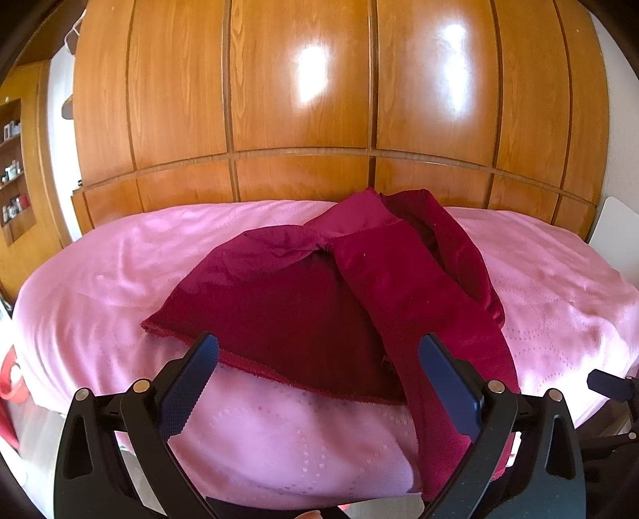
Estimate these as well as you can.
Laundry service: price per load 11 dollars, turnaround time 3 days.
**Question:** Which object, pixel 268,247 or pixel 154,353, has more distance to the camera? Answer in a sentence.
**Answer:** Comparing pixel 154,353 and pixel 268,247, the more distant object is pixel 268,247.

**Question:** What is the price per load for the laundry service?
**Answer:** 11 dollars

**Question:** Tell me the distance from the viewpoint to pixel 370,92. Round it. Tell me briefly.
**Answer:** The camera is separated from pixel 370,92 by 20 inches.

**Question:** Of the two, the spot near 300,100 and the dark red velvet garment near 320,288, which is closest to the camera? Answer in a sentence.
**Answer:** Checking the spot near 300,100 against the dark red velvet garment near 320,288, the one with less depth is the dark red velvet garment.

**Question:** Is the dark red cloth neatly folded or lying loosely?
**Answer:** It is lying loosely and crumpled.

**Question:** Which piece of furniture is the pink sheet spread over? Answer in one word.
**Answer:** bed

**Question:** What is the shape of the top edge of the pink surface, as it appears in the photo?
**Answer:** curved, like an arch

